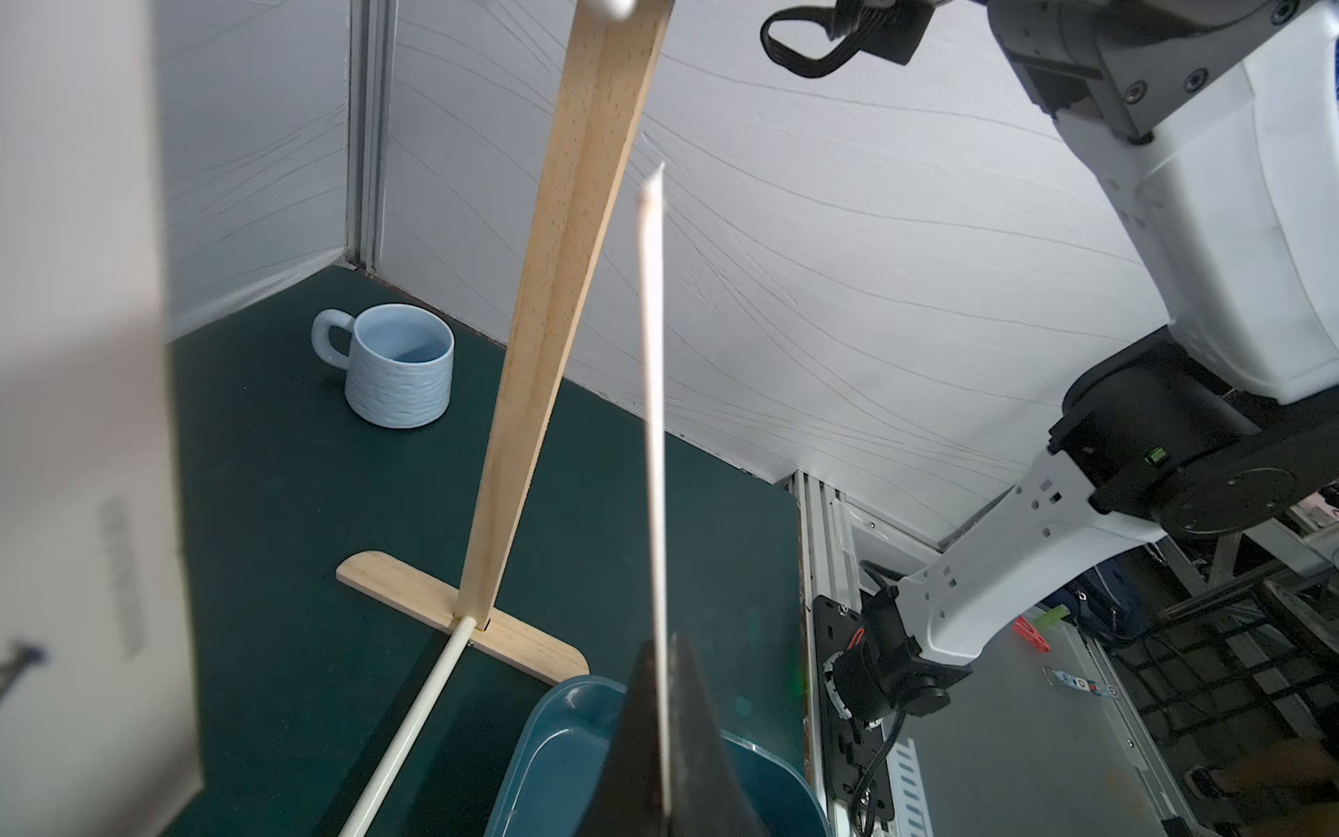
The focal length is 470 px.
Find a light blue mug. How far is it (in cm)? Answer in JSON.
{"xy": [402, 338], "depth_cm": 50.8}
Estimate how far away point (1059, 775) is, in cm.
55.1
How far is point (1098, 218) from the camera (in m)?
0.49
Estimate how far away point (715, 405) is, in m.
0.72
